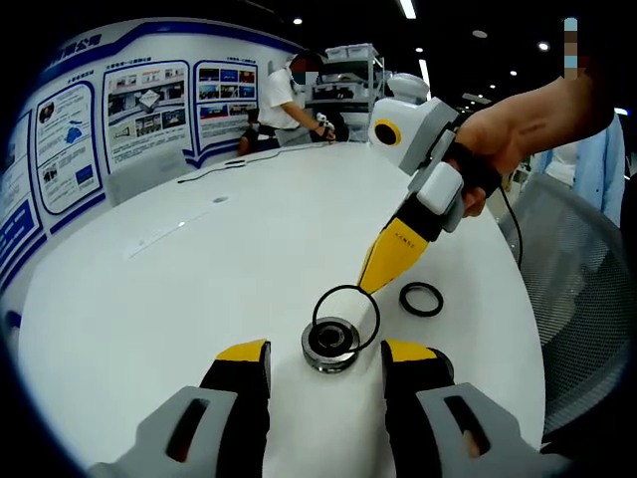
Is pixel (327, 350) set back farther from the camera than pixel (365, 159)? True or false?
False.
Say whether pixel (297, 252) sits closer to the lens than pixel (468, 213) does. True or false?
False.
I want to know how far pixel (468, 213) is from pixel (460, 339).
Around 11.3 cm.
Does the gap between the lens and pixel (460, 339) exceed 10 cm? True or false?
True.
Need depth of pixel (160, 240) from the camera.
Around 29.5 cm.
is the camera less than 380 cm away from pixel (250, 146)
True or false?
True.
